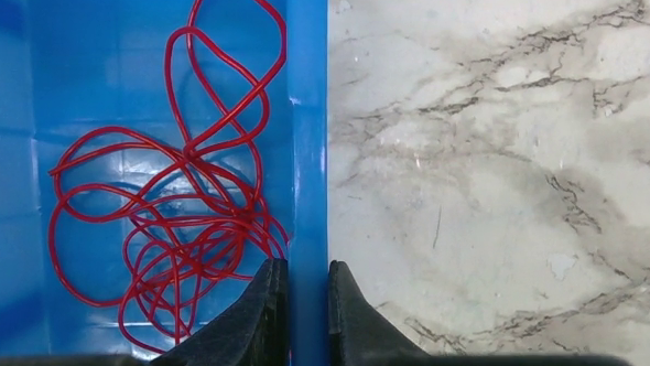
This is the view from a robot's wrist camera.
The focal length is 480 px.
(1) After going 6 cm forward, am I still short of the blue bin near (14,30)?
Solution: Yes
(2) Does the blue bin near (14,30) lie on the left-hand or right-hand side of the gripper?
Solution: Left
